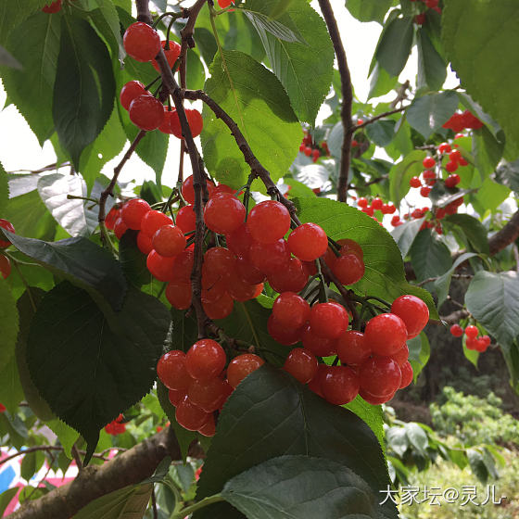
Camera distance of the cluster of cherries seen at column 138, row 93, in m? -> 0.339 m
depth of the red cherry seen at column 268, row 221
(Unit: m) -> 0.249 m
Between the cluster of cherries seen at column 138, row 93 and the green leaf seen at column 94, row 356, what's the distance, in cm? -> 13.0 cm
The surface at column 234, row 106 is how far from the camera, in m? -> 0.355 m
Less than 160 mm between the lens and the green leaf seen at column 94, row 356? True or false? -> false
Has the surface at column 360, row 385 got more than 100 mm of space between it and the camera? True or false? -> true
